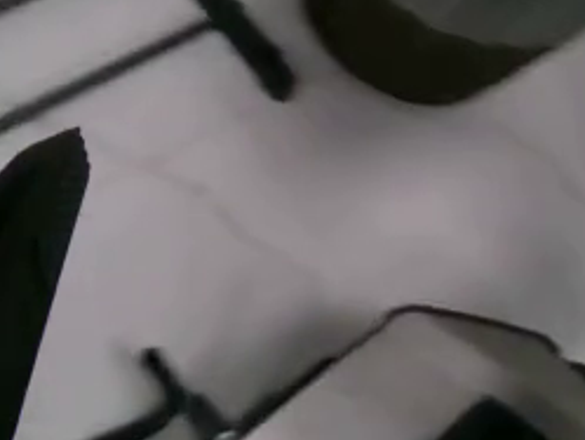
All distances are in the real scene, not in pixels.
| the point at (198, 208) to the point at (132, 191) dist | 0.08 m |
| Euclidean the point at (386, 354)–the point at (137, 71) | 0.51 m |
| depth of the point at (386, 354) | 0.65 m |
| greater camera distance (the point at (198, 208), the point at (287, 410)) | The point at (198, 208) |
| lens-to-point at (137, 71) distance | 0.96 m |
